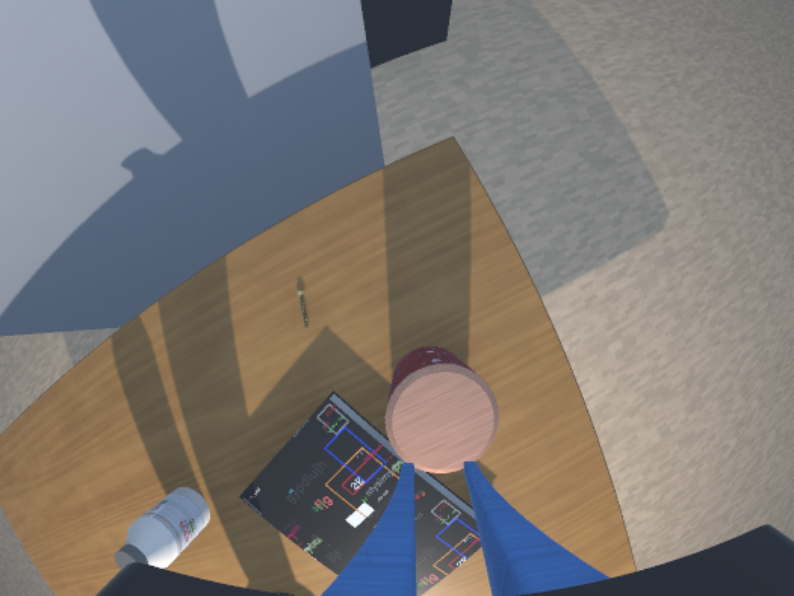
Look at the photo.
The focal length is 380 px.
How should I move, left or right, to get my gripper in line with the bolt near (303, 306)?
(1) right (2) left
-> 2
Tell me how to nudge the arm so it's aiming right at the book near (353, 492).
(1) 2 in right, 4 in down (2) 2 in left, 4 in up (3) 2 in left, 4 in down (4) 2 in right, 4 in up
-> 3
If we only count the gripper's forward direction, how far is the book near (353, 492) from the fingertips?
(1) 10 in (2) 4 in (3) 6 in (4) 15 in
-> 3
Does the end effector need a leftward or rightward shift to align with the bottle near (165, 530)?
(1) left (2) right
-> 1
